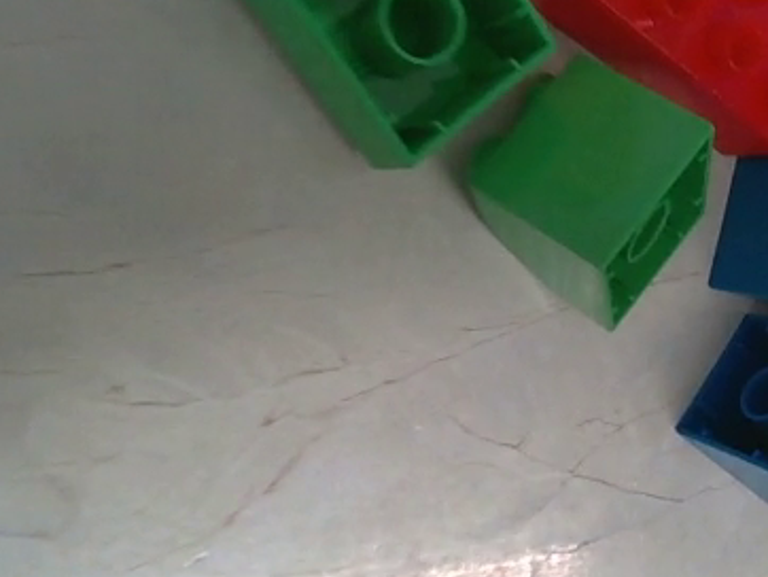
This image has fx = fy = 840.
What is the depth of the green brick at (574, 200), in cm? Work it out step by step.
Real span ≈ 3.8 cm
Edge pixels: (524, 266), (657, 95)
Span in pixels = √((657 − 524)² + (266 − 95)²) = 217 px
Distance from the camera = focal length × real span ÷ span in pixels = 840 × 3.8 ÷ 217 = 14.7 cm
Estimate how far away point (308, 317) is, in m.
0.145
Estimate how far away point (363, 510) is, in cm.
15.5
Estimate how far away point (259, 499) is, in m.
0.147
